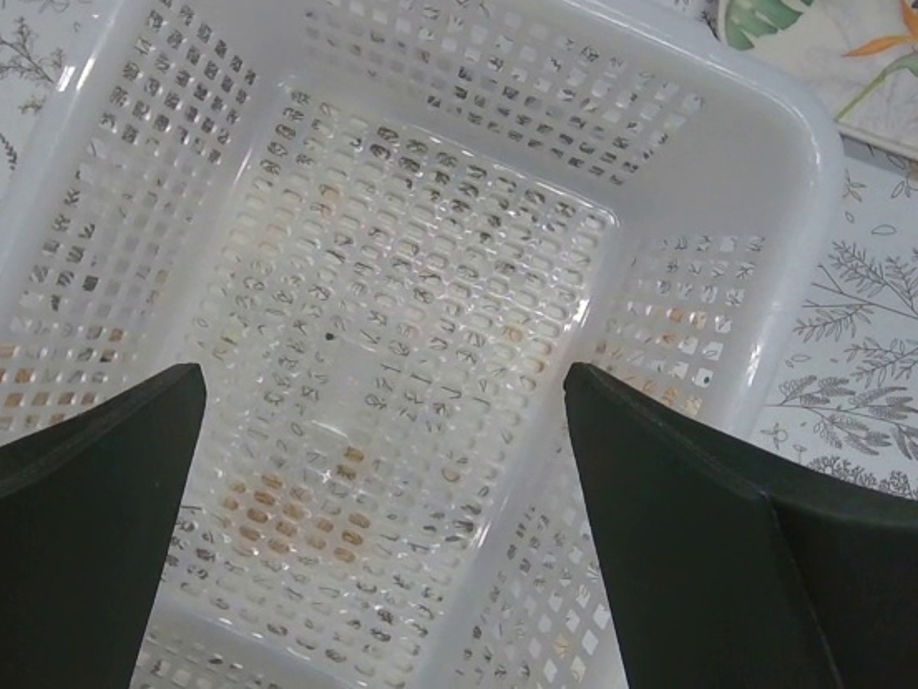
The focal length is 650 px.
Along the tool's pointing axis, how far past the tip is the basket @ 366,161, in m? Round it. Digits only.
0.18

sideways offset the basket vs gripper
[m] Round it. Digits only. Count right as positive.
-0.01

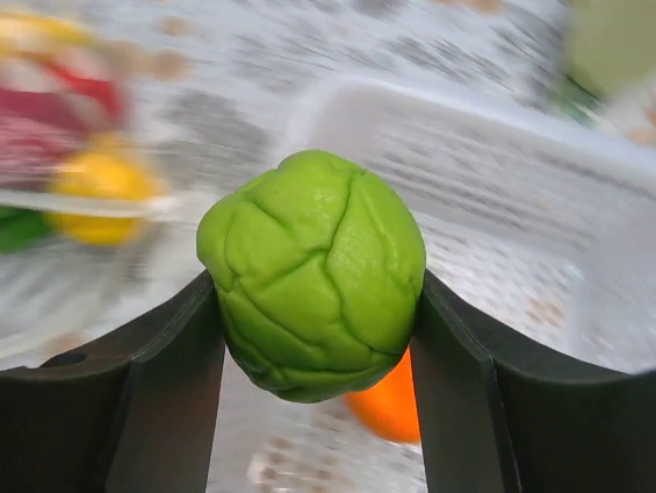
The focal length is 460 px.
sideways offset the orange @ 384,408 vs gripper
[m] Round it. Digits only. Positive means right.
+0.04

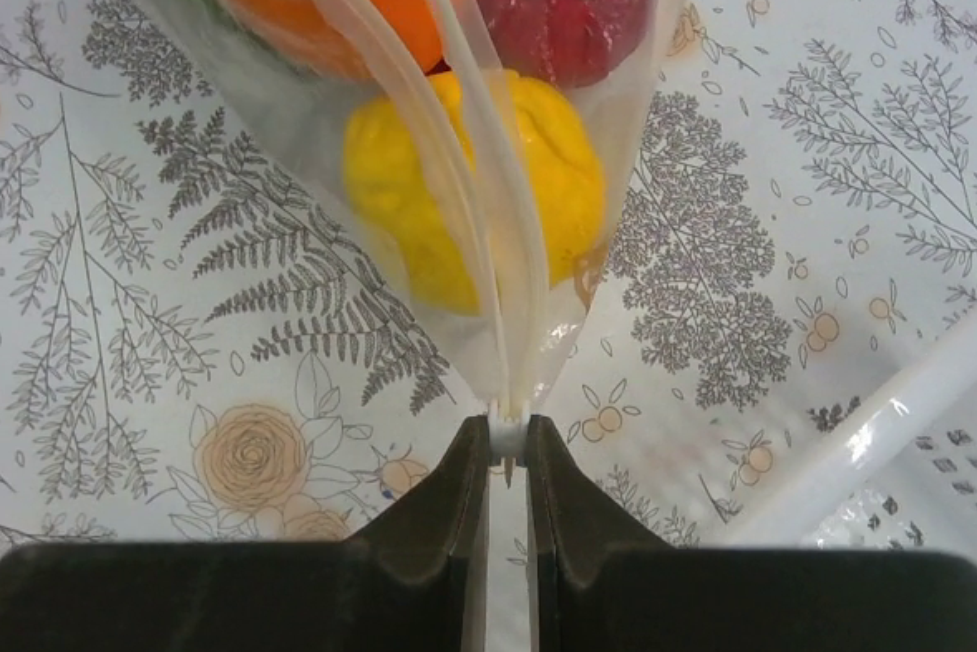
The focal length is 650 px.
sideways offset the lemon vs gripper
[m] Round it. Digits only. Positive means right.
-0.03

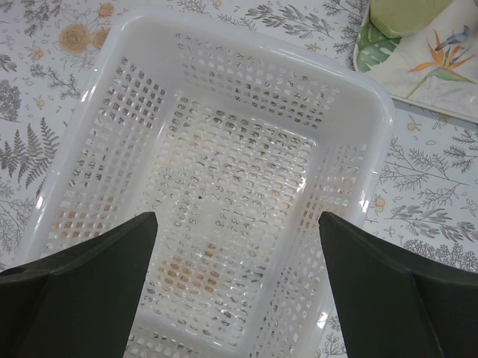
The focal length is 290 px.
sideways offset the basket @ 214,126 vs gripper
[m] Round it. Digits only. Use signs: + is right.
-0.03

